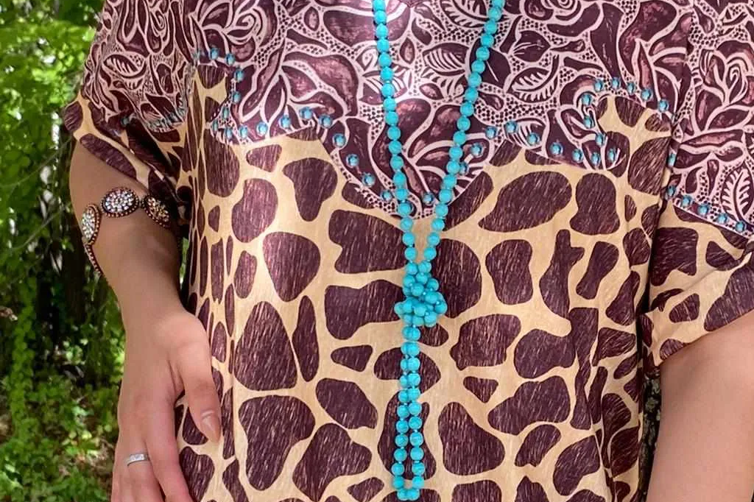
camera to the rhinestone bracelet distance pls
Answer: 126 cm
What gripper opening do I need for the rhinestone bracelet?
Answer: 6 cm
